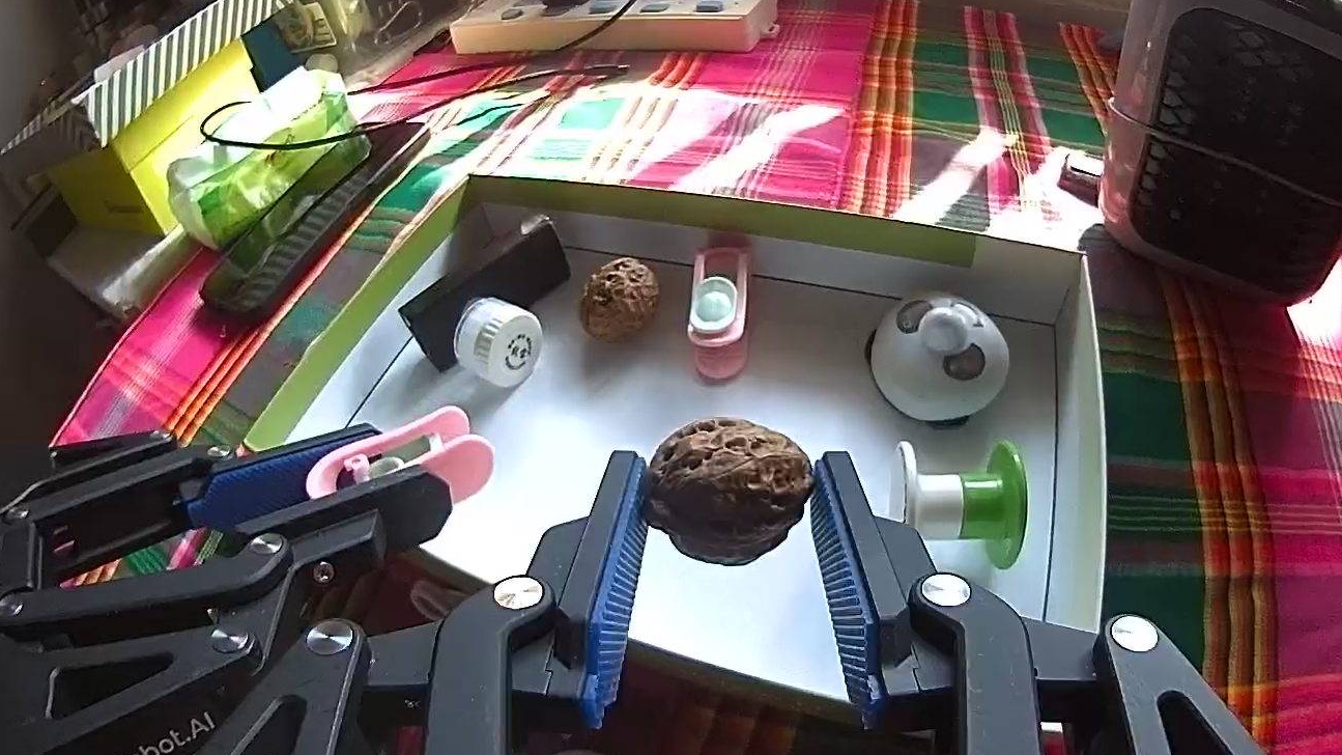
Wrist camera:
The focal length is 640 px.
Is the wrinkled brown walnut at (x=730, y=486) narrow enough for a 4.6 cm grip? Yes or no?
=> yes
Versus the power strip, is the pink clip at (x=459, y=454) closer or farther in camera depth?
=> closer
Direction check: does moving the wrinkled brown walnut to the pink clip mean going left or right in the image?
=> left
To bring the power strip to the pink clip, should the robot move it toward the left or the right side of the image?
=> left
